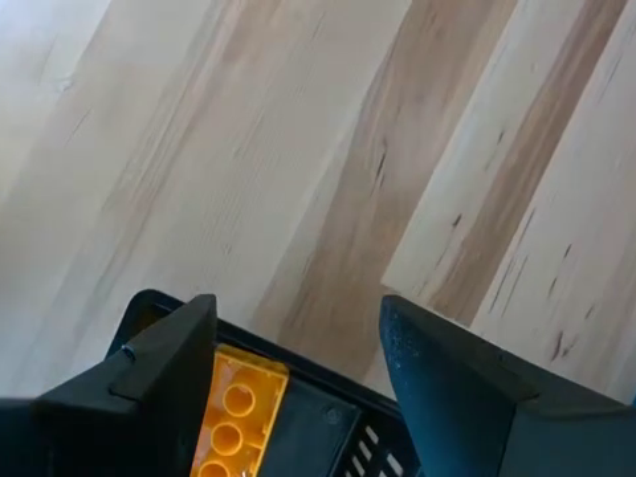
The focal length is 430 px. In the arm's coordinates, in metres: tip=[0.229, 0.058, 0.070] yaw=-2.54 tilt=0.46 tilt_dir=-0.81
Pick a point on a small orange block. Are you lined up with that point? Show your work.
Small orange block: pixel (251, 378)
Spot straight below the gripper: (304, 304)
Gap right in the picture ≈ -0.021 m
Gap up in the picture ≈ -0.028 m
Picture right, in the arm's axes = (cos(yaw), sin(yaw)) = (cos(-2.54), sin(-2.54)) = (-0.824, -0.566)
Picture up, in the arm's axes = (-sin(yaw), cos(yaw)) = (0.566, -0.824)
Move = gap right * picture right + gap up * picture up = -0.021 * (-0.824, -0.566) + (-0.028) * (0.566, -0.824) = (0.001, 0.035) m
Goal = tip + move = (0.229, 0.058) + (0.001, 0.035) = (0.230, 0.093) m
Length of the move = sqrt(0.001^2 + 0.035^2) = 0.035 m
Lined up (within 0.02 m)? 0.035 >= 0.02, so no
